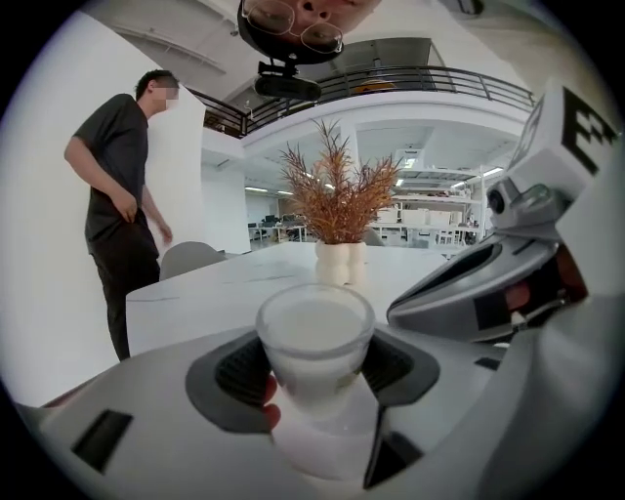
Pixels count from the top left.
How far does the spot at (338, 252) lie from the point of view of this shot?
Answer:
24.4 cm, roughly.
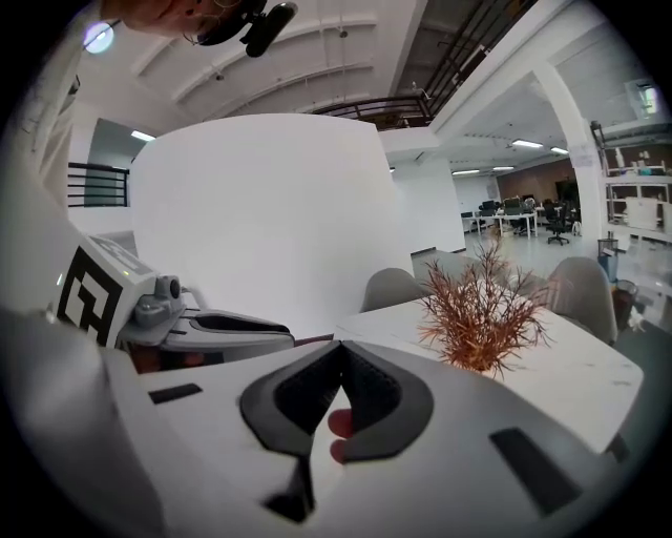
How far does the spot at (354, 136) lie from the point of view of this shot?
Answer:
117.4 cm, roughly.
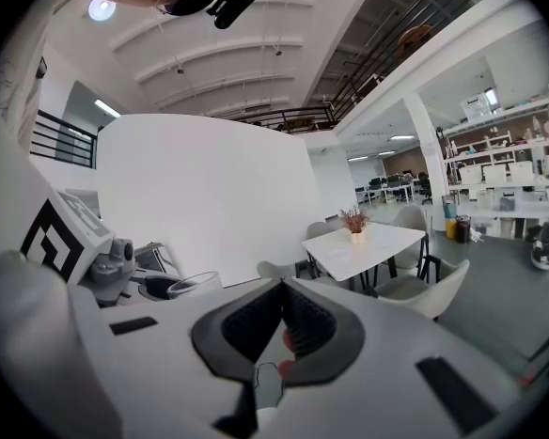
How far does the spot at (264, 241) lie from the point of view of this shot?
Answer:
186.9 cm, roughly.
